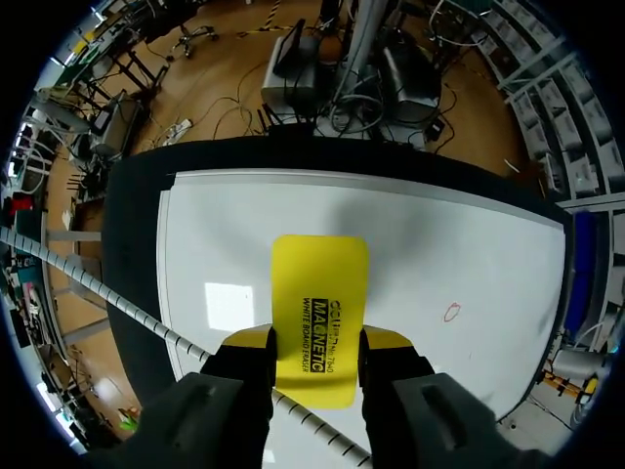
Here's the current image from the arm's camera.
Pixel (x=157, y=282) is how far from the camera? 0.204m
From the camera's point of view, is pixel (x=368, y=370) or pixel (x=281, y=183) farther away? pixel (x=281, y=183)
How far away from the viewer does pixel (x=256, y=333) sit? 0.086m
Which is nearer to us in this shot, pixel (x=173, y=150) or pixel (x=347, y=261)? pixel (x=347, y=261)
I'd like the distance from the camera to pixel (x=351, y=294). 0.093m
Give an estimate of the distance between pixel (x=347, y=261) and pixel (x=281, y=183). 0.147m
